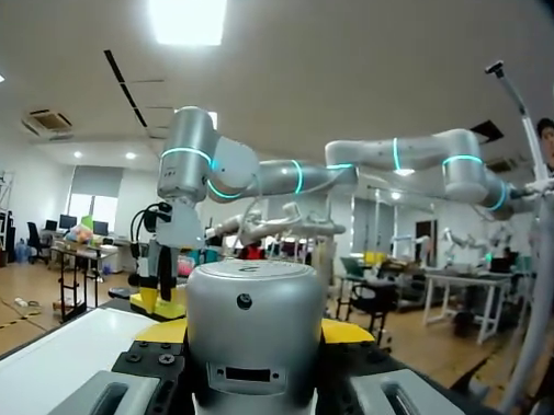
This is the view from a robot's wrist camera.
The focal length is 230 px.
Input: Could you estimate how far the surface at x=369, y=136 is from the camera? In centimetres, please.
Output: 311.1 cm
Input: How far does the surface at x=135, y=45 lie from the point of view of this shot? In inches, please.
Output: 57.4 in
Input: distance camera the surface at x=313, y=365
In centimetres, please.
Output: 7.2 cm
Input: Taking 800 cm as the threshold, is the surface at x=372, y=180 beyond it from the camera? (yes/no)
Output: no
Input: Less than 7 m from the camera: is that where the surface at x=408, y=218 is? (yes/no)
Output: yes
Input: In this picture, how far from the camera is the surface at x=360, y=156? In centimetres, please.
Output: 66.5 cm
